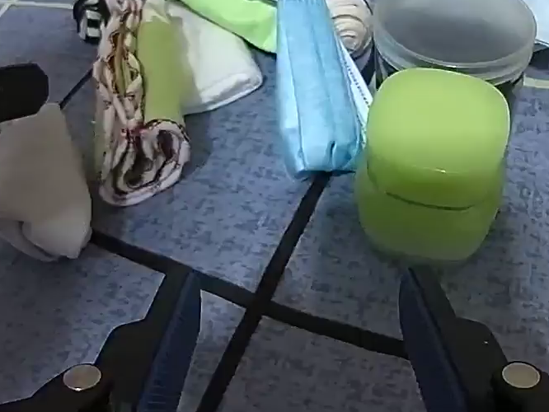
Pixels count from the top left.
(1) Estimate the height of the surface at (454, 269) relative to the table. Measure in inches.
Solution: 0 inches.
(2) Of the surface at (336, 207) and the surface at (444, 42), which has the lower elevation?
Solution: The surface at (336, 207).
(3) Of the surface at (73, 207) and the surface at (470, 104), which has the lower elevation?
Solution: The surface at (73, 207).
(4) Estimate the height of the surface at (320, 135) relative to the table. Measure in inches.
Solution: 1 inch.
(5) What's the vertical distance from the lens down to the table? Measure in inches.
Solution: 7 inches.
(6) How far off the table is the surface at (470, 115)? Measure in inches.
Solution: 2 inches.
